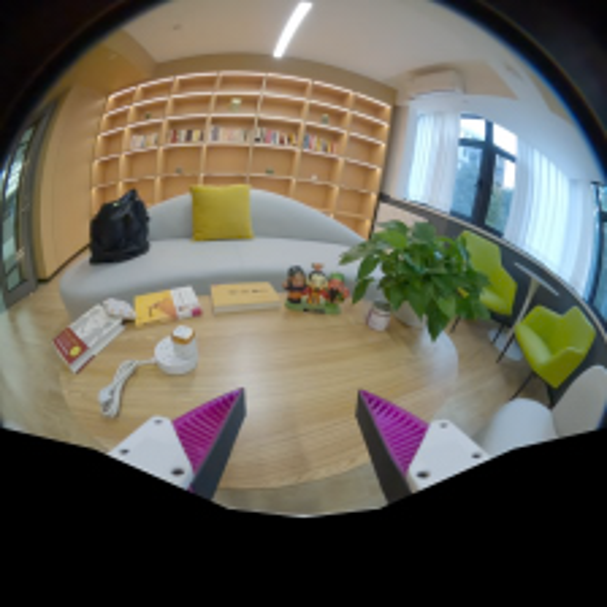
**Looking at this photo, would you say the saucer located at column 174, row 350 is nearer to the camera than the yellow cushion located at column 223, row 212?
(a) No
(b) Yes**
b

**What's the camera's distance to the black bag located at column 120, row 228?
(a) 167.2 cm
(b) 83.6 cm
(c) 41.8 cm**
b

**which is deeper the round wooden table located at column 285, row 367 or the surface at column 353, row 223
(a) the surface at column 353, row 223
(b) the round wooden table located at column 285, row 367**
a

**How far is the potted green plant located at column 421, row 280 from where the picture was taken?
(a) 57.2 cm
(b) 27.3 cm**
a

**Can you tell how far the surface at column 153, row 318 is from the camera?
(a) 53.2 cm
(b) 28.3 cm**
a

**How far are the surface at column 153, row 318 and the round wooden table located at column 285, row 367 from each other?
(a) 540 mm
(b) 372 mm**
b

